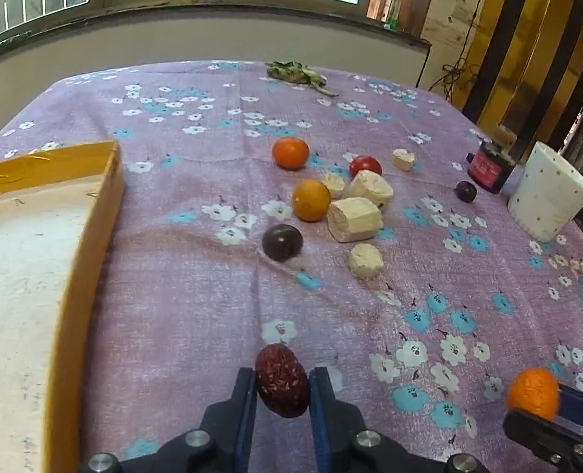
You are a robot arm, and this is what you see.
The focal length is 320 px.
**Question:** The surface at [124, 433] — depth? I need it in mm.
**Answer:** Roughly 123 mm

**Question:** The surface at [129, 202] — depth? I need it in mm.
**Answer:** Roughly 248 mm

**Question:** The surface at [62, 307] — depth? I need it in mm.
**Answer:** Roughly 125 mm

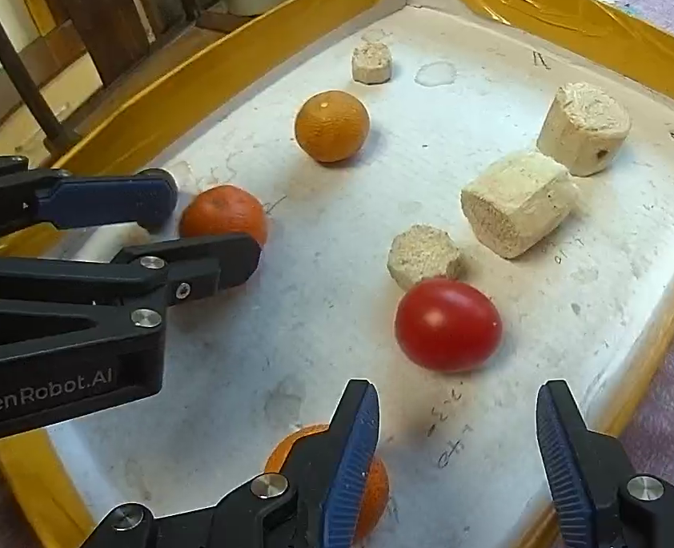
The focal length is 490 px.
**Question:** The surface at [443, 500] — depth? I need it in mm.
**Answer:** Roughly 136 mm

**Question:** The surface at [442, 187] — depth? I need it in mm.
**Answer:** Roughly 200 mm

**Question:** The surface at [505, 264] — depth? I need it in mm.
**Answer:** Roughly 174 mm

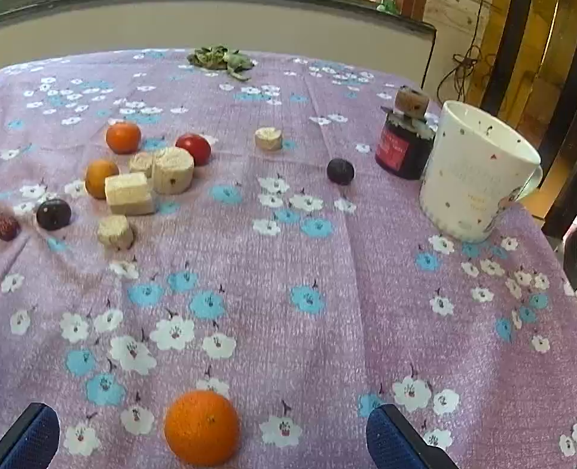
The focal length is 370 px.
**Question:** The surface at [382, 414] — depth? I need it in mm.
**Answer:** Roughly 99 mm

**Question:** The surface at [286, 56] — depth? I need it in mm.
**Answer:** Roughly 673 mm

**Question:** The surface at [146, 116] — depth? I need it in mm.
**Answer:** Roughly 402 mm

